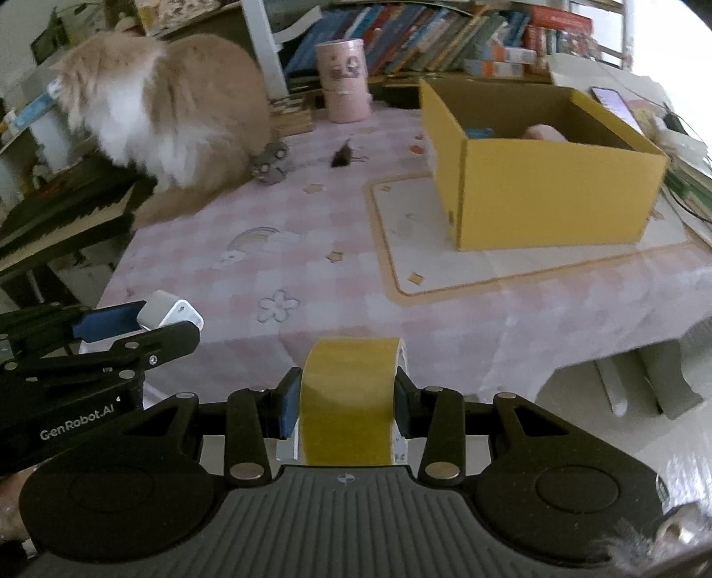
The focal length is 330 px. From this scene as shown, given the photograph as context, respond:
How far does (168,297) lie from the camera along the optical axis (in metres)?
0.17

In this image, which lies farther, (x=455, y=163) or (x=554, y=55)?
(x=554, y=55)

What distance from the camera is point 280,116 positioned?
55.4cm

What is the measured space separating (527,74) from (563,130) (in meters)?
0.42

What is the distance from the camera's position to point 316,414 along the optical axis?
12.0 cm

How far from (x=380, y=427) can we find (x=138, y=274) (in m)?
0.40

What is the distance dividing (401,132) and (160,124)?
1.265ft

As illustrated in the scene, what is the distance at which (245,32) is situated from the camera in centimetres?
66.2

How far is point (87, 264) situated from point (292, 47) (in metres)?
1.09

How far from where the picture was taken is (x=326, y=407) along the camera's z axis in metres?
0.12

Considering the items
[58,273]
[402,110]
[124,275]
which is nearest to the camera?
[124,275]

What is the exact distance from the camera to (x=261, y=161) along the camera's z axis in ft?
1.44

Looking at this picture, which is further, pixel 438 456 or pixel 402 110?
pixel 402 110

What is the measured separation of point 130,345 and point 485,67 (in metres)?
0.87

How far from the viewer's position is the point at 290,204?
0.41 meters

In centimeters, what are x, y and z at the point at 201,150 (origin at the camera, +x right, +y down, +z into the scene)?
(-20.1, -20.7, 41.4)

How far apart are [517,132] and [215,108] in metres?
0.44

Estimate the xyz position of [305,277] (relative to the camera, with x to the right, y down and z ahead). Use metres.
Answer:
(-0.036, -0.018, 0.324)

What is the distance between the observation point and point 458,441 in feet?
0.22

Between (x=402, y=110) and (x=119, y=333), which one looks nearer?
(x=119, y=333)

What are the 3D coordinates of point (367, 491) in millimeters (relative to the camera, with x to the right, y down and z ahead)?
(4, 35, 52)

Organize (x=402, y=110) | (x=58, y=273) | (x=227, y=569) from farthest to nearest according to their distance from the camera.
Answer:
(x=58, y=273) > (x=402, y=110) > (x=227, y=569)

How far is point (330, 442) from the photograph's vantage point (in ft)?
0.39
